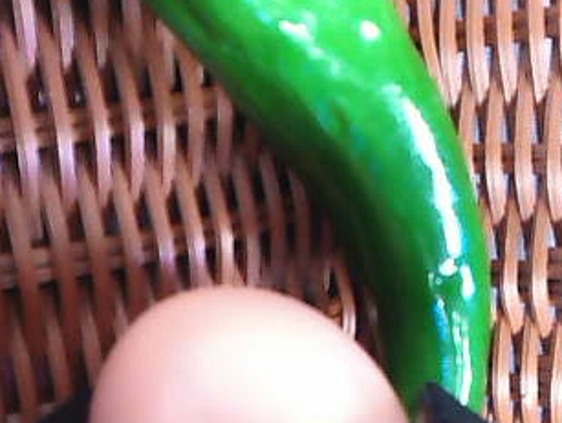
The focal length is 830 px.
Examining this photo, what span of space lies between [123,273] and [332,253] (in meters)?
0.037

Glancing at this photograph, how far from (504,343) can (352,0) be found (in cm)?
7.5

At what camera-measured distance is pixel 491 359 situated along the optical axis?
0.156 metres

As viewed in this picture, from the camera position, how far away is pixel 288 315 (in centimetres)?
10.9

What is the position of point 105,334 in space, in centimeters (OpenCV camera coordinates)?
(-2.8, 2.0, 13.3)

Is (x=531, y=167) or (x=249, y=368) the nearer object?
(x=249, y=368)

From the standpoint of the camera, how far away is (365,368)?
0.356 ft

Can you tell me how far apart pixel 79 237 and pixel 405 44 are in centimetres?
5.8

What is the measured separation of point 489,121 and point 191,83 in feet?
0.168

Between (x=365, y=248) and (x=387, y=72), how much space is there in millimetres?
30

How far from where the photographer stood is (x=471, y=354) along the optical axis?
0.132m

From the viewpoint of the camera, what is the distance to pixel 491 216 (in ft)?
0.481

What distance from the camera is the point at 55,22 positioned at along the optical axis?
0.403 feet

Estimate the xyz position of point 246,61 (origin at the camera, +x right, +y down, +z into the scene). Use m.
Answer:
(-0.005, -0.020, 0.111)

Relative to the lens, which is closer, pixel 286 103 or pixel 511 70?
pixel 286 103

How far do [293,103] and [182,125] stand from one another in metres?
0.027

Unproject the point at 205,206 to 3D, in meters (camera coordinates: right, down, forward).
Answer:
(-0.013, -0.001, 0.140)

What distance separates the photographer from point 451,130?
122 millimetres

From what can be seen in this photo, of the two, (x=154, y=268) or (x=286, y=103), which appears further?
(x=154, y=268)

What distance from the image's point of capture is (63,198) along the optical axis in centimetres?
12.7

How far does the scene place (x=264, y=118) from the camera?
0.394 feet
